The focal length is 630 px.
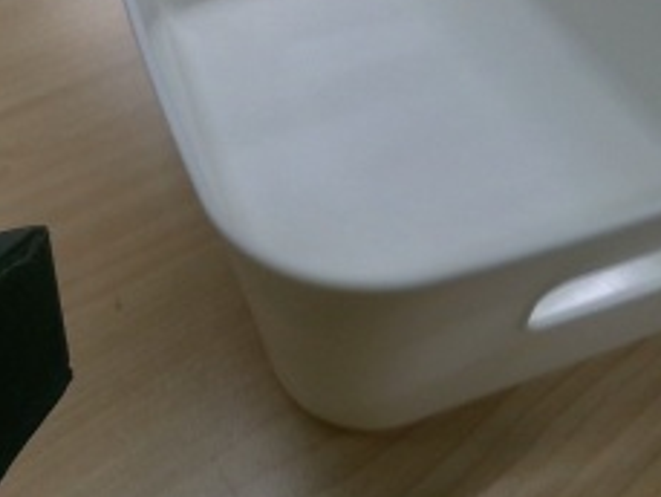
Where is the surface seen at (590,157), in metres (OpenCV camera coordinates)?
(0.108, -0.038, 0.260)

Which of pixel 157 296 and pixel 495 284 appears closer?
pixel 495 284

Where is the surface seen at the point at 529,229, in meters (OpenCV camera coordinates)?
(0.076, -0.007, 0.239)

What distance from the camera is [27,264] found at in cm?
8.2

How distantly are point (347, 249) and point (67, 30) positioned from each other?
0.662 ft

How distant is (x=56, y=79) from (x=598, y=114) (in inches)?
9.92

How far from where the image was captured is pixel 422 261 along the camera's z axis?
0.23 meters

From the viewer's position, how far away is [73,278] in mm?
232

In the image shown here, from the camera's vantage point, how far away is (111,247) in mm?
240

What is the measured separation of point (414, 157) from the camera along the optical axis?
26.3cm

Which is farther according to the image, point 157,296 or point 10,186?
point 10,186

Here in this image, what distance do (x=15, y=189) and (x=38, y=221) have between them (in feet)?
0.07

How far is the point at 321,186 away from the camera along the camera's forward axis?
25.5 cm

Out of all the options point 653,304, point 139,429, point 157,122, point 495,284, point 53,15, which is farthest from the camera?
point 53,15

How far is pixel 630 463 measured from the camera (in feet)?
0.61

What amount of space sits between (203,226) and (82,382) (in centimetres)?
7.3

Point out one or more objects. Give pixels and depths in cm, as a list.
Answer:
- bin [500,157]: 26.2 cm

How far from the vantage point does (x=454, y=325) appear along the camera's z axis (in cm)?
13.2
